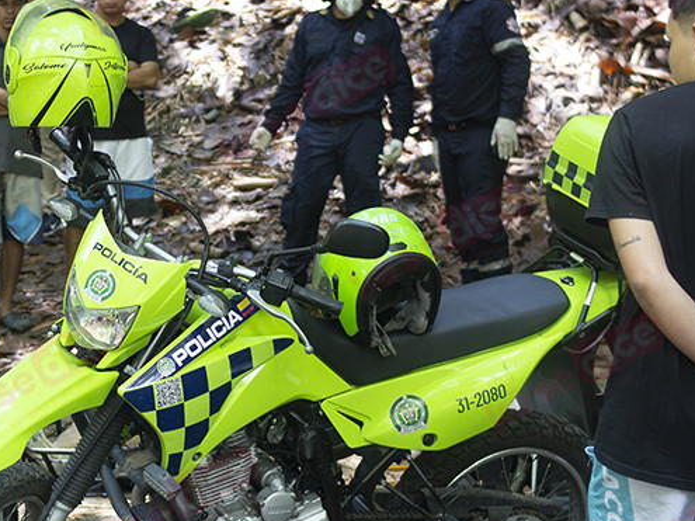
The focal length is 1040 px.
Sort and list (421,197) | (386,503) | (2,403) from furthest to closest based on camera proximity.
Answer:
(421,197) → (386,503) → (2,403)

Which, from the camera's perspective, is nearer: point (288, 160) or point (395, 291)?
point (395, 291)

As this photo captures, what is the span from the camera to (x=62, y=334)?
3269 millimetres

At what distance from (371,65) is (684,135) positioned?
3.94 meters

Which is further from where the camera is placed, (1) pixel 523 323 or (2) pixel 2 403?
(1) pixel 523 323

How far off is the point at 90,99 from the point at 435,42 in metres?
3.47

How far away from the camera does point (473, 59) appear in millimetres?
6124

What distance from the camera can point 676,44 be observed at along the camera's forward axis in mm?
2625

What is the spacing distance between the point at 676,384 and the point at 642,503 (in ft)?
1.07

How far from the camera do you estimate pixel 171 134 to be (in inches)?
335

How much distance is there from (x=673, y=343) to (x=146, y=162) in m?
4.35

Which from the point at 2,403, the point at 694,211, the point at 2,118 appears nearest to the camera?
the point at 694,211

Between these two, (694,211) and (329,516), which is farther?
(329,516)

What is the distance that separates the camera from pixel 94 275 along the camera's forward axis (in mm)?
3138

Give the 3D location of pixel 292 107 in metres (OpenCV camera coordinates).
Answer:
(-0.34, -0.94, 6.41)

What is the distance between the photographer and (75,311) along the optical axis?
124 inches

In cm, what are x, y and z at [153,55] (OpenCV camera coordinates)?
(-119, -126, 631)

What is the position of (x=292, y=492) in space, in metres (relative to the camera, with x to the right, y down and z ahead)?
(-0.18, 0.77, 3.44)

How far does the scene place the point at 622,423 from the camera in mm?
2673

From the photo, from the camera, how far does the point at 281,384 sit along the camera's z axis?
3.33m

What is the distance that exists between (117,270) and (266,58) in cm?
605

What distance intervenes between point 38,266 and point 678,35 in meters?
5.37

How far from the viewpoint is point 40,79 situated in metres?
3.21
